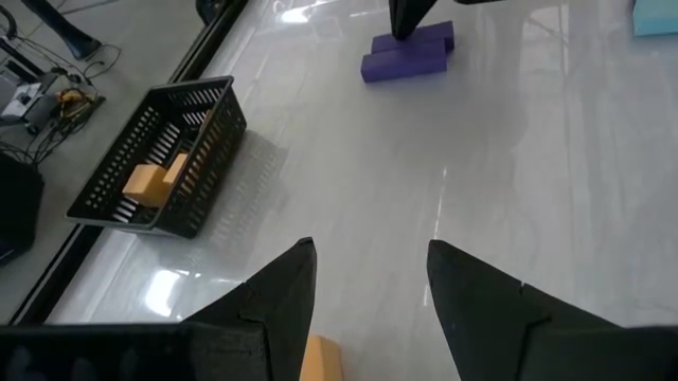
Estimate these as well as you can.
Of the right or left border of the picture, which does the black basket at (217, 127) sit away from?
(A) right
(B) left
A
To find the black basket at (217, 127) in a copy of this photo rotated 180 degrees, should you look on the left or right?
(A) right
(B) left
A
